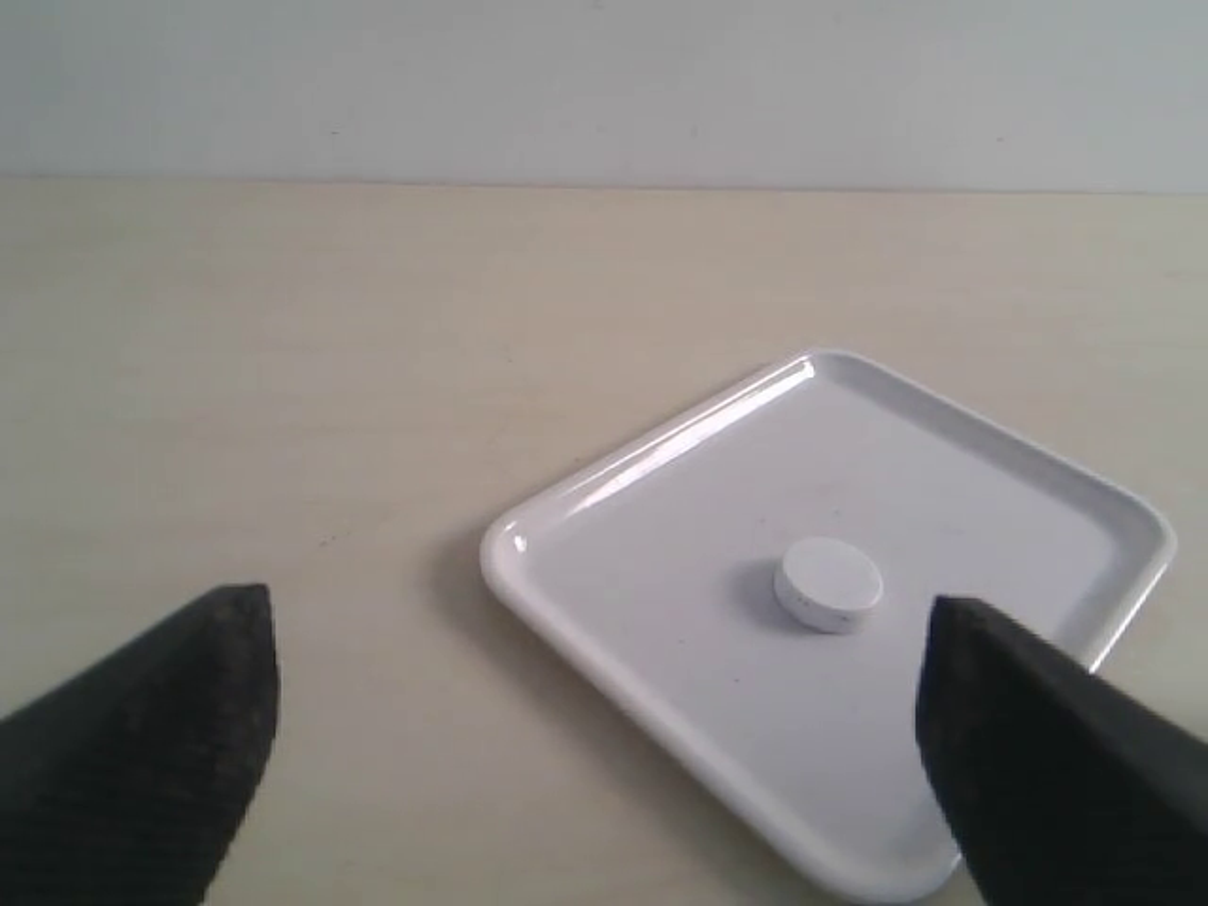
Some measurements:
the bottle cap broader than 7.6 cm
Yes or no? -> No.
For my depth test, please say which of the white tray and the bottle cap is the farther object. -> white tray
